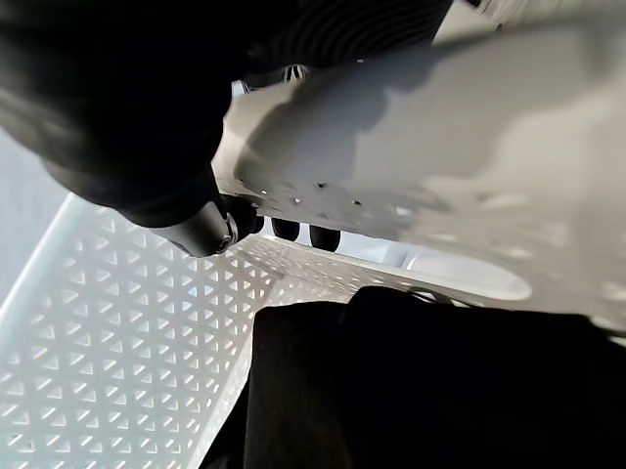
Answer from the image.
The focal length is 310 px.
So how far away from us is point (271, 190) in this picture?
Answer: 0.099 meters
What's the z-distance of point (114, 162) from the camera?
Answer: 0.048 meters
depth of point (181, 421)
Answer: 0.224 meters
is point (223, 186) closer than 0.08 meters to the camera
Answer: no
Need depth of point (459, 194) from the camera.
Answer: 0.061 meters
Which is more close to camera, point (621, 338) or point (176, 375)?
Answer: point (621, 338)
